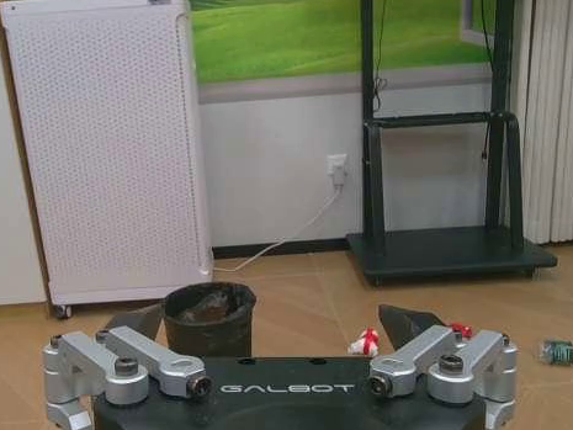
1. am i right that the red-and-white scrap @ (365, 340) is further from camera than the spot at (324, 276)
No.
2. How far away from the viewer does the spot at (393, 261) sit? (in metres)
It's 1.87 m away.
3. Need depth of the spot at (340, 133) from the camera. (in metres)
That's 2.07 m.
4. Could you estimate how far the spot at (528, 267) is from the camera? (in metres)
It's roughly 1.81 m from the lens.
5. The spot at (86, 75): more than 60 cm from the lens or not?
Yes.
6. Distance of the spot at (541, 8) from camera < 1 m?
No.
